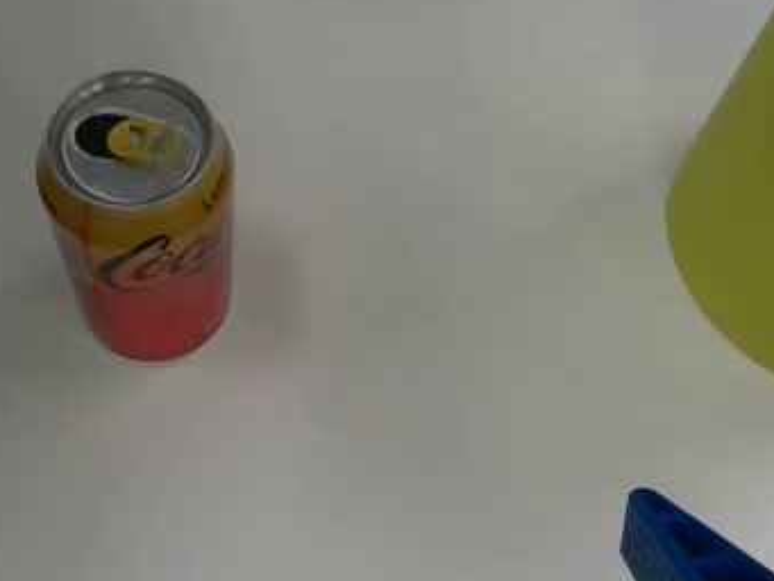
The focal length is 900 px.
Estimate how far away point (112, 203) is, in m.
0.274
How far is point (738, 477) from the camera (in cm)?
37.5
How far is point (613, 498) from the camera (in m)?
0.368
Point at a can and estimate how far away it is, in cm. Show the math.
Location: (139, 196)
Endpoints: (48, 215), (230, 215)
Apparent size = 230 - 48 = 182 px
True size ≈ 6.0 cm
Distance = focal length * true size / apparent size = 900 * 6.0 / 182 = 29.7 cm
